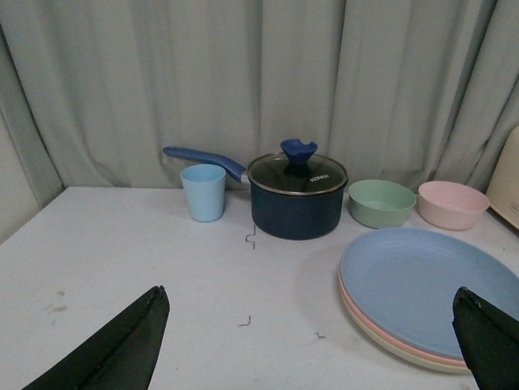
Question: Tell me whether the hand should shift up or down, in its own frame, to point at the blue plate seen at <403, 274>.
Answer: down

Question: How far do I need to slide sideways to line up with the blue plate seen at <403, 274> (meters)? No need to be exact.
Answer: right: 0.17

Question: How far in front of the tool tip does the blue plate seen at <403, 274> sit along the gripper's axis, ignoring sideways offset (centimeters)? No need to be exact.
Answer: 30

